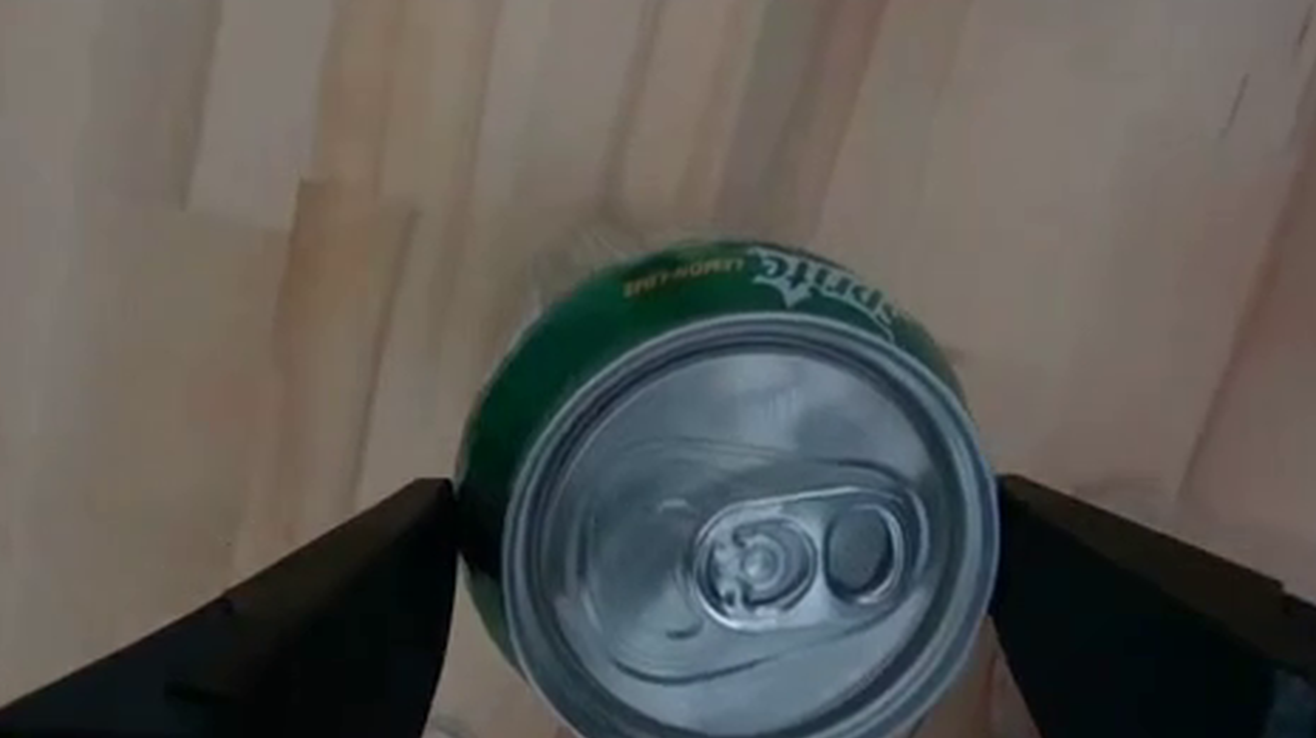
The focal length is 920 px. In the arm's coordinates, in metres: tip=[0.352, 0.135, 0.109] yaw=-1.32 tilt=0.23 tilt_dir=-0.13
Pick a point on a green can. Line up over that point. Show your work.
Green can: pixel (745, 538)
Where the gripper would land: (708, 521)
Offset right in the picture: about 0.001 m
Offset up in the picture: about 0.002 m
Picture right, in the arm's axes = (cos(yaw), sin(yaw)) = (cos(-1.32), sin(-1.32)) = (0.248, -0.969)
Picture up, in the arm's axes = (-sin(yaw), cos(yaw)) = (0.969, 0.248)
Move = offset right * picture right + offset up * picture up = 0.001 * (0.248, -0.969) + 0.002 * (0.969, 0.248) = (0.002, 0.000) m
Target = tip + move = (0.352, 0.135) + (0.002, 0.000) = (0.354, 0.135) m
Distance to move = sqrt(0.002^2 + 0.000^2) = 0.002 m
Lined up before moving (within 0.02 m)? 0.002 < 0.02, so yes
